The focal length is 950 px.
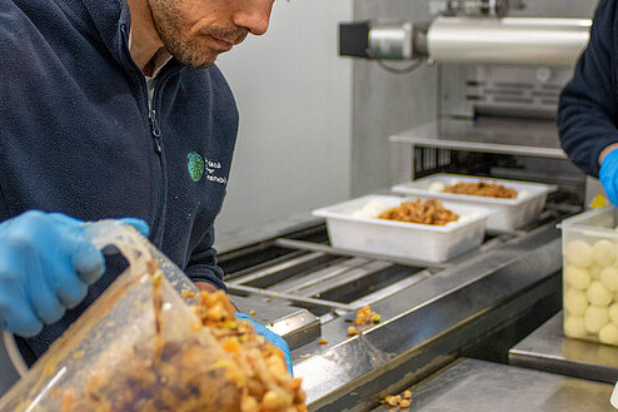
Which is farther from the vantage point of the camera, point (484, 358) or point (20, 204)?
point (484, 358)

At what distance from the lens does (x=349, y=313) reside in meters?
2.15

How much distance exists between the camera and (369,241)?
2766 mm

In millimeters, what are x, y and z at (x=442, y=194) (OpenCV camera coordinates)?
(431, -36, 3120)

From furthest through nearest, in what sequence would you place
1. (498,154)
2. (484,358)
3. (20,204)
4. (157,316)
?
(498,154)
(484,358)
(20,204)
(157,316)

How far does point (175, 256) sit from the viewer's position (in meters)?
1.56

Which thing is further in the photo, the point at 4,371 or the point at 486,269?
the point at 486,269

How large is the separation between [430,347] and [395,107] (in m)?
2.14

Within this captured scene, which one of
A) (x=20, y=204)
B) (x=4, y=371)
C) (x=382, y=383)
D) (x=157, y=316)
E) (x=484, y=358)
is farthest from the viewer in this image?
(x=484, y=358)

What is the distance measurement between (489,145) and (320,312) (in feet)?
5.24

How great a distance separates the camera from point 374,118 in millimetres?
4205

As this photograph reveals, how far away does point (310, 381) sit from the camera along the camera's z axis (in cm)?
176

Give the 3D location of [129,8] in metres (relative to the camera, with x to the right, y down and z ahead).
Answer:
(-0.27, -0.30, 1.45)

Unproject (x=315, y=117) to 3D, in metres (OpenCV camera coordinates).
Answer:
(0.03, -0.44, 4.71)

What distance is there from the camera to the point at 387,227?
106 inches

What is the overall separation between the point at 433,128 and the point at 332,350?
2116mm

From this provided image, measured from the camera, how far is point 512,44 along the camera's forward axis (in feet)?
10.8

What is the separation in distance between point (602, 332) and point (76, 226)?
1.47 meters

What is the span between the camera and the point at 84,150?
138 centimetres

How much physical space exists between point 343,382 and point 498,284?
85 cm

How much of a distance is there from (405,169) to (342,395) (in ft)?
7.18

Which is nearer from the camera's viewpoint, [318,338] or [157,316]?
[157,316]

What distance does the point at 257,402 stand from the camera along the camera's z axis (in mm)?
824
